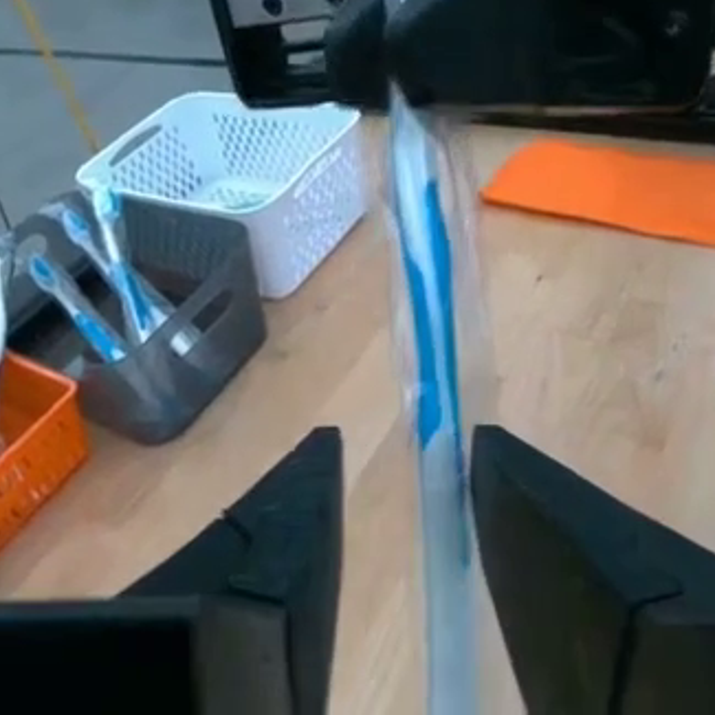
Q1. Work out how the tool tip must move in its own frame to touch the blue toothbrush @ (427, 342). In millimetres, please. Roughly is fine.
A1. right 4 mm / up 14 mm / forward 9 mm

